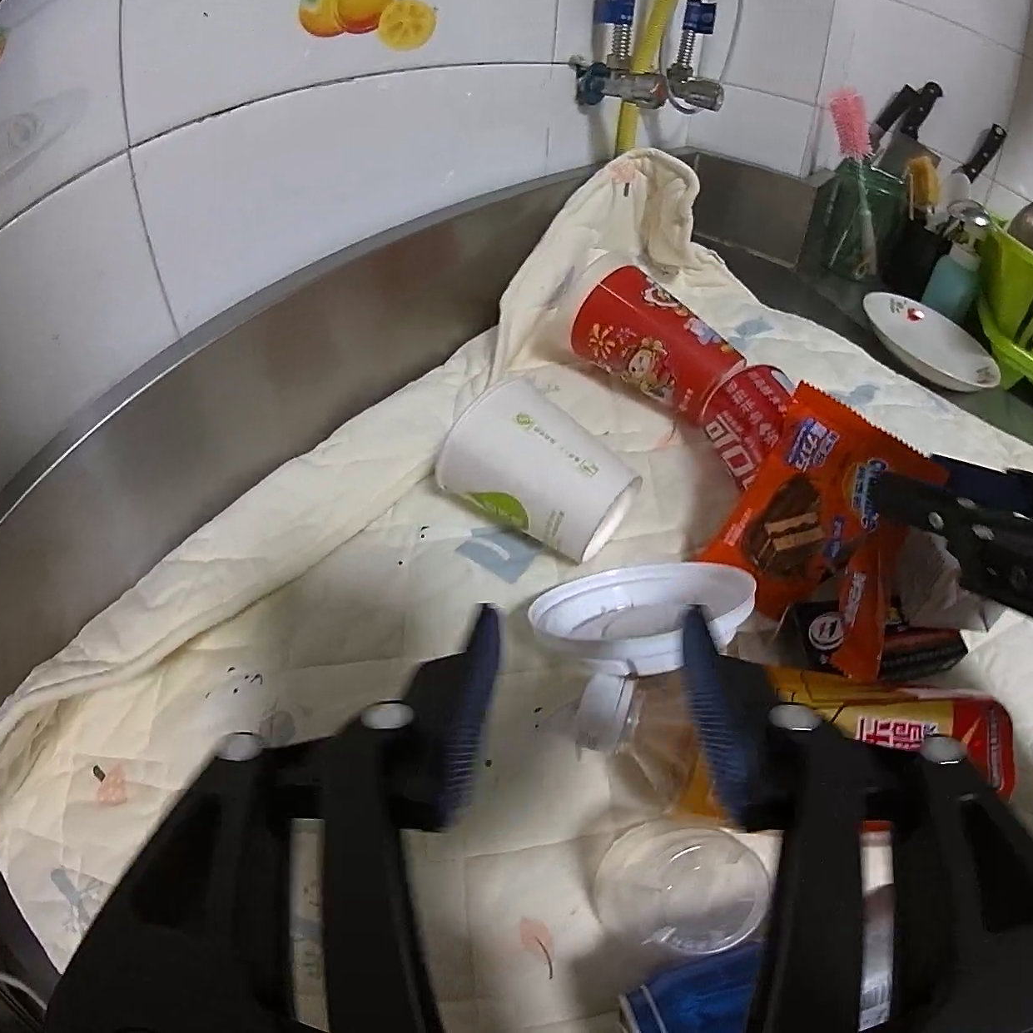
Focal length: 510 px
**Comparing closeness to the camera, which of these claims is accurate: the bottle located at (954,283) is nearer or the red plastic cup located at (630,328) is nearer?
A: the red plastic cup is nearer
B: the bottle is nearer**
A

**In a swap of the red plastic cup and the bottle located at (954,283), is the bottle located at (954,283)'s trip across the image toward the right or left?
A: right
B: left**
B

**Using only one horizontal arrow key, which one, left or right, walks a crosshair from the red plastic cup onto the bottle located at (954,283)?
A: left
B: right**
B

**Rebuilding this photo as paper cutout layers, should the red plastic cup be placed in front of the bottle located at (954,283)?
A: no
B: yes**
B

